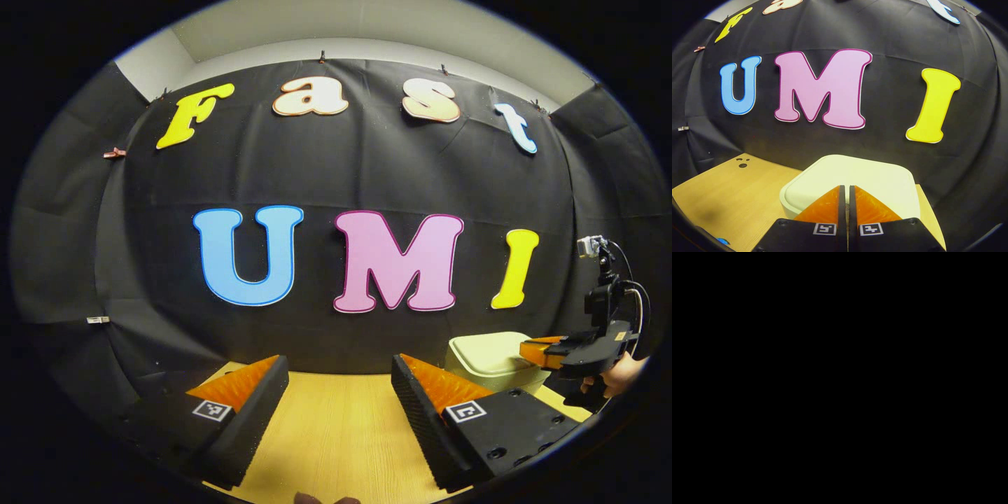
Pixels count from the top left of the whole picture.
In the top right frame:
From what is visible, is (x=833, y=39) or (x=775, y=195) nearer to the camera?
(x=833, y=39)

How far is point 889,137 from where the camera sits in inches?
17.71

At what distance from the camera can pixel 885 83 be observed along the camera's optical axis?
15.07 inches

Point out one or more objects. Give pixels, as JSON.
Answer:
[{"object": "wooden bench", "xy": [733, 197]}, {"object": "black cloth wall", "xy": [888, 29]}, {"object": "garbage bin", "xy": [850, 175]}]

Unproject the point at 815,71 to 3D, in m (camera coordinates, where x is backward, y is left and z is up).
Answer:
(-0.414, 0.084, 0.207)

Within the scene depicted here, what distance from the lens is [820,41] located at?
373mm

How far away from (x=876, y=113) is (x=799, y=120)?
28.1cm

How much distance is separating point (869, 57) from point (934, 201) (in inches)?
34.06

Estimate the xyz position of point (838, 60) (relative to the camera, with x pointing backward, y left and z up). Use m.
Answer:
(-0.385, 0.006, 0.239)

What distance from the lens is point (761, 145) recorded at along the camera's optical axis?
0.612 meters

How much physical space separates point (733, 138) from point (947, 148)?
1119 millimetres

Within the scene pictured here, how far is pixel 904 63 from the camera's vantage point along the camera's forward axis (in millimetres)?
345

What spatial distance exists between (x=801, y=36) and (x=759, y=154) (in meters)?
0.695

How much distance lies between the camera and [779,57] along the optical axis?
412 mm

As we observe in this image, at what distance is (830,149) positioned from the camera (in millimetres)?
521

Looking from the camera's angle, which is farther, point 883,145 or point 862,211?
point 883,145

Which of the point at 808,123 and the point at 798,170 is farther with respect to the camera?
the point at 798,170

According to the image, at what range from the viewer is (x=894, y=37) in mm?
320
